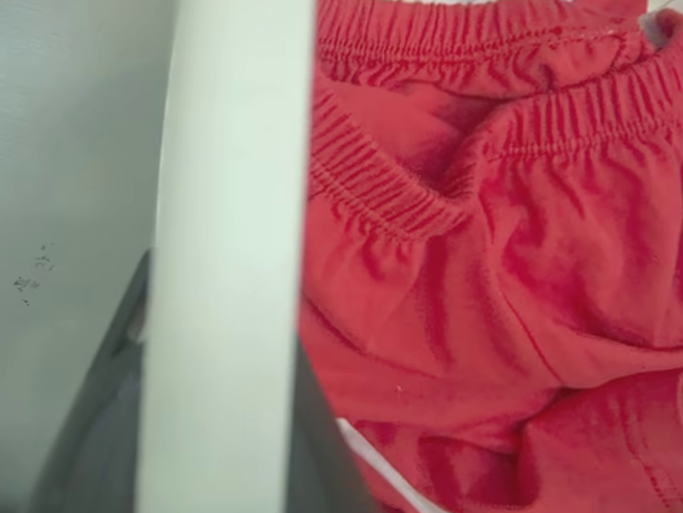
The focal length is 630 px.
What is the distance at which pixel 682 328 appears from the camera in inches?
7.82

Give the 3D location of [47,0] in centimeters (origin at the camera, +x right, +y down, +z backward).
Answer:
(-13.9, -12.4, -27.6)

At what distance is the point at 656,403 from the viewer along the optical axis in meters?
0.200

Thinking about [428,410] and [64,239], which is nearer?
[428,410]

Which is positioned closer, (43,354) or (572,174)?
(572,174)

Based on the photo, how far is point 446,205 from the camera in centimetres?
16.0

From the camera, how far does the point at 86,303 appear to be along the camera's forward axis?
0.311 m

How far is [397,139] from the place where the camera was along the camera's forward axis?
0.171 m

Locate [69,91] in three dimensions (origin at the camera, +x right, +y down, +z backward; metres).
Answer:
(-0.133, -0.082, -0.291)

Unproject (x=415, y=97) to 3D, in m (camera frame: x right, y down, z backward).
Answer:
(0.019, -0.042, -0.173)

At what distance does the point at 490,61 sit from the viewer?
17.4 centimetres

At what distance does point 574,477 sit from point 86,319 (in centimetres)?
23.0

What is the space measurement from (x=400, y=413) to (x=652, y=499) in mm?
82

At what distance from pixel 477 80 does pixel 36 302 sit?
23.8cm

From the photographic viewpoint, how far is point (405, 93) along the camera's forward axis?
0.173 meters

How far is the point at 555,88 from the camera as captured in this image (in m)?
0.176

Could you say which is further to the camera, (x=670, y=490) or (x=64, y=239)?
(x=64, y=239)

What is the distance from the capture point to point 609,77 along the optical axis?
0.179 m

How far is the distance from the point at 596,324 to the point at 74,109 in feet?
0.799

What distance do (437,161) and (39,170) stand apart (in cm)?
20.9

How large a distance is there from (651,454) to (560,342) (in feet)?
0.174
